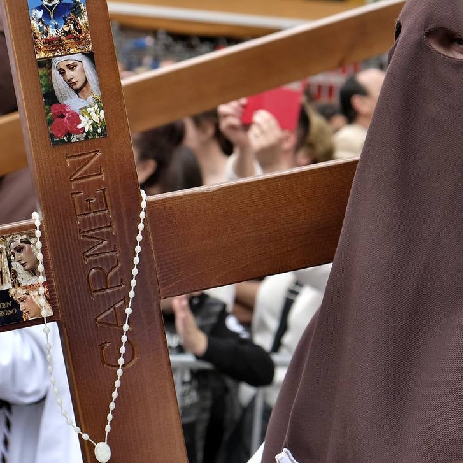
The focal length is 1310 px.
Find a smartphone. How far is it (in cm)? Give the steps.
Location: (277, 105)
Edges: (243, 111), (302, 100)
Apparent span = √((302 - 243)² + (111 - 100)²) = 60 px
Actual span ≈ 13.0 cm
Depth = focal length × actual span / apparent span = 1310 × 13.0 / 60 = 283.8 cm
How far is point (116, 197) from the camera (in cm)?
163.7
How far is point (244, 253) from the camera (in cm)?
169.8
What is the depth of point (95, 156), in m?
1.63
